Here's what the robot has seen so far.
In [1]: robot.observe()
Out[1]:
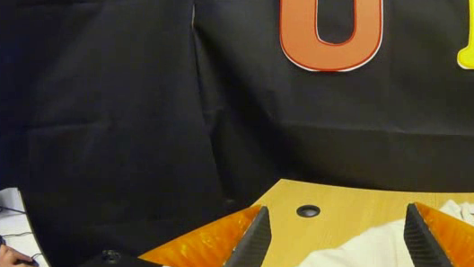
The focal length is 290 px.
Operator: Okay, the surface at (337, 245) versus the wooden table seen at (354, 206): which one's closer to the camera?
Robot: surface at (337, 245)
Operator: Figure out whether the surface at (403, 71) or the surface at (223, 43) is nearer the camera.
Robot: surface at (403, 71)
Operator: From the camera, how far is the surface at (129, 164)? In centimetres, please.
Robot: 83.3
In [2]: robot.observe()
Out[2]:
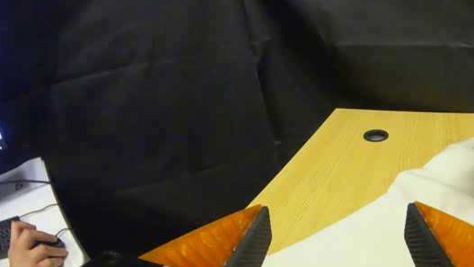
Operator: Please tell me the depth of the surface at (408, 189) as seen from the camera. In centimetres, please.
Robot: 35.6
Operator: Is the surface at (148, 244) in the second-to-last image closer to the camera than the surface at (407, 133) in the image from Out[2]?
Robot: No
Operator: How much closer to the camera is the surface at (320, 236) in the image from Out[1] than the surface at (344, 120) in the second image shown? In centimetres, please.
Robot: 14.2
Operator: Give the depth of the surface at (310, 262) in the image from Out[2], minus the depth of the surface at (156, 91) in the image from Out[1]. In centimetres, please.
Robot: -52.2
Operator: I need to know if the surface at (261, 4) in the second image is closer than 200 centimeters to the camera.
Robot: Yes
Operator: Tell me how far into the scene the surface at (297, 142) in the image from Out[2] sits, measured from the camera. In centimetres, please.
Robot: 92.7
